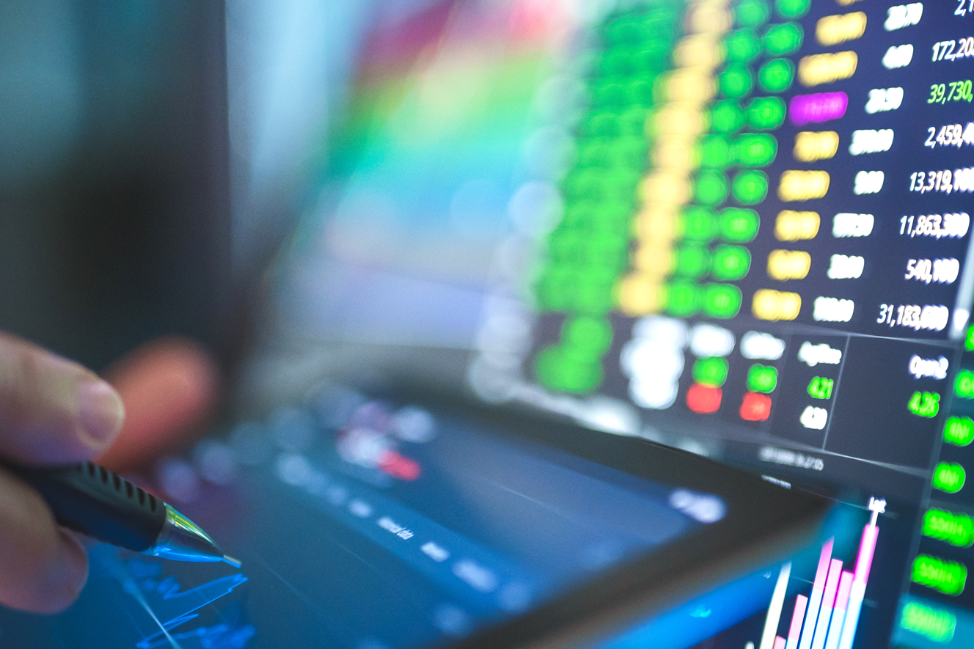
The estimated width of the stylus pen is 0.4 inches.
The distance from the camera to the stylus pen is 5.8 inches.
